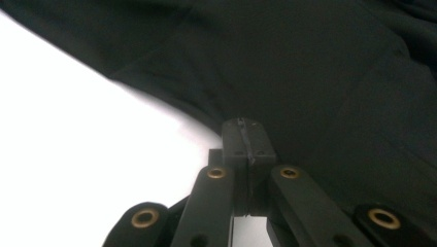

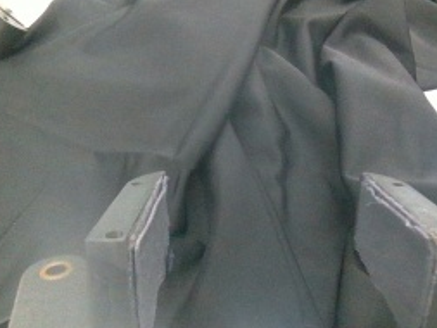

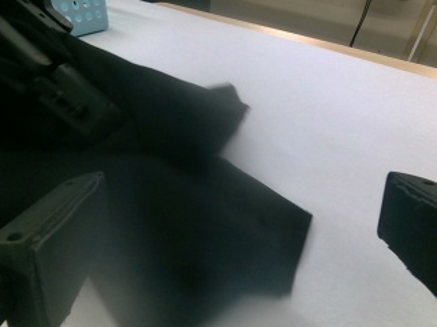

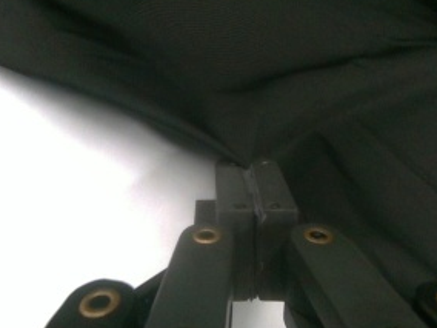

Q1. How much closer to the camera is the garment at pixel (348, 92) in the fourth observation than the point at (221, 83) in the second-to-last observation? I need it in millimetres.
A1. 133 mm

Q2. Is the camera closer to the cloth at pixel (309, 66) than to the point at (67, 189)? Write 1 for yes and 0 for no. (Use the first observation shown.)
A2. 0

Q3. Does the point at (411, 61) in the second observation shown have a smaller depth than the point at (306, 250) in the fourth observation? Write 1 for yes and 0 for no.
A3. 0

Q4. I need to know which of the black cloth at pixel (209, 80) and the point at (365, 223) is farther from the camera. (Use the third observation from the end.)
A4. the black cloth at pixel (209, 80)

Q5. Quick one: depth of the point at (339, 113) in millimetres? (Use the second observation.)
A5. approximately 171 mm

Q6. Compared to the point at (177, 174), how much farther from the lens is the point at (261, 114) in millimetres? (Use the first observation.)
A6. approximately 21 mm

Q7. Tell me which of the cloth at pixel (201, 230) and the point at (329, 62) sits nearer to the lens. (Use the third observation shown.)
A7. the cloth at pixel (201, 230)

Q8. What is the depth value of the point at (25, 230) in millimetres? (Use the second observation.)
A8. approximately 150 mm

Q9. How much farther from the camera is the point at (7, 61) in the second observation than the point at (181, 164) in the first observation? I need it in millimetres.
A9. 77 mm

